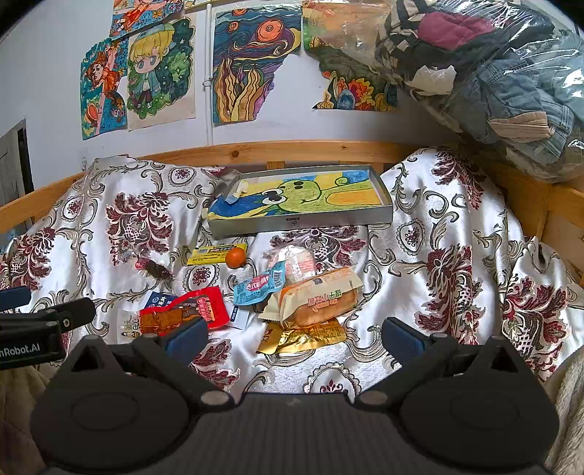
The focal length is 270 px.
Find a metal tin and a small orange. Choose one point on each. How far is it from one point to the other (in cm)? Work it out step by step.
Metal tin: pixel (376, 215), depth ~ 46.7 cm
Small orange: pixel (236, 256), depth ~ 42.8 cm
Difference across the image ~ 25.0 cm
Depth difference = 46.7 - 42.8 = 3.9 cm
Total distance = sqrt(difference across the image**2 + depth difference**2) = sqrt(25.0**2 + 3.9**2) = 25.3 cm
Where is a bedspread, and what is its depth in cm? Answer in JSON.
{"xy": [455, 266], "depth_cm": 30.3}
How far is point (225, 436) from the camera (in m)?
0.04
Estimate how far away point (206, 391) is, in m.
0.06
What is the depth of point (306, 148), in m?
0.66
